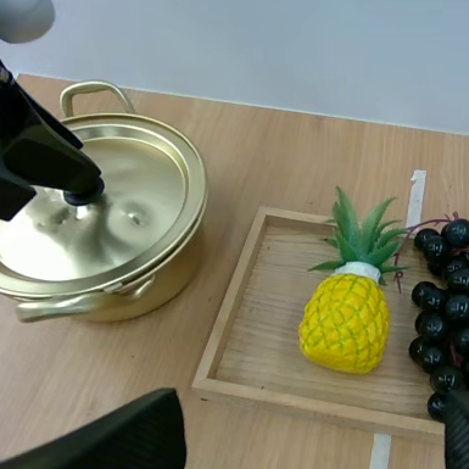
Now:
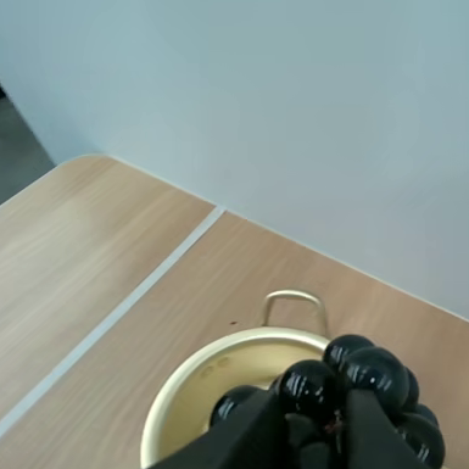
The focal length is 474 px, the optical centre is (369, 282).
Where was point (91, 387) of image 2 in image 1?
out of view
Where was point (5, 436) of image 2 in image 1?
out of view
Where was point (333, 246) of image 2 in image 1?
[140, 76]
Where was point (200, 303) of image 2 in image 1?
hidden
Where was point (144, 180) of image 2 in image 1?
out of view
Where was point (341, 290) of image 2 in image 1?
[162, 115]
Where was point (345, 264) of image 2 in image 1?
[161, 94]
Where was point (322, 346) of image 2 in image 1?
[131, 127]
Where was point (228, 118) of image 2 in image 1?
out of view
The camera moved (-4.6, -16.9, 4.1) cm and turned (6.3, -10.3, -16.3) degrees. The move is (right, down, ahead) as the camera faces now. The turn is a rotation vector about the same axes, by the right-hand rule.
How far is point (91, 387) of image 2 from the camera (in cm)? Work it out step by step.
In image 1: out of view, so can't triangulate
Depth by eye ≈ 42.0 cm
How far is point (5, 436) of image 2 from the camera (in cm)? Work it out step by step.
In image 1: out of view, so can't triangulate
Depth by eye ≈ 39.2 cm
